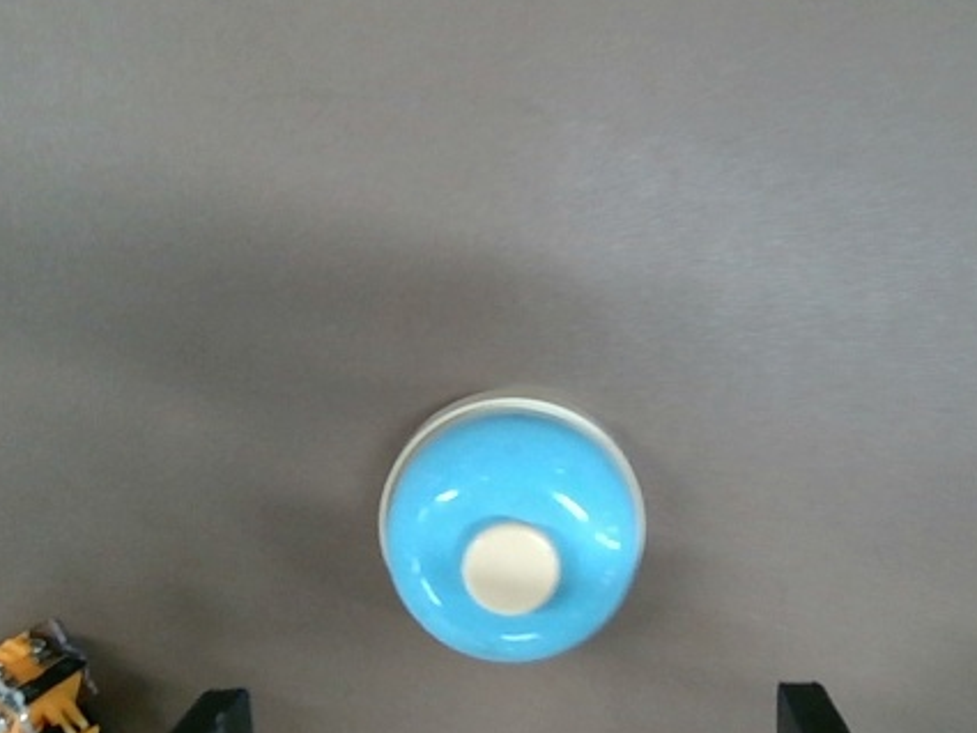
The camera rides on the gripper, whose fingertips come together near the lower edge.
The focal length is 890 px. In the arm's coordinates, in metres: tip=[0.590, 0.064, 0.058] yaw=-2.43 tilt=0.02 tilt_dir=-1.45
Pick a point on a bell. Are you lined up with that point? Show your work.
Bell: pixel (513, 525)
Going straight down, the gripper lands at: (520, 640)
Gap right in the picture ≈ -0.001 m
Gap up in the picture ≈ 0.026 m
Picture right, in the arm's axes = (cos(yaw), sin(yaw)) = (cos(-2.43), sin(-2.43)) = (-0.757, -0.653)
Picture up, in the arm's axes = (-sin(yaw), cos(yaw)) = (0.653, -0.757)
Move = gap right · picture right + gap up · picture up = -0.001 · (-0.757, -0.653) + 0.026 · (0.653, -0.757) = (0.018, -0.019) m
Target = tip + move = (0.590, 0.064) + (0.018, -0.019) = (0.608, 0.045) m
Length of the move = √(0.018² + (-0.019)²) = 0.026 m
Lined up (within 0.02 m)? 0.026 ≥ 0.02, so no
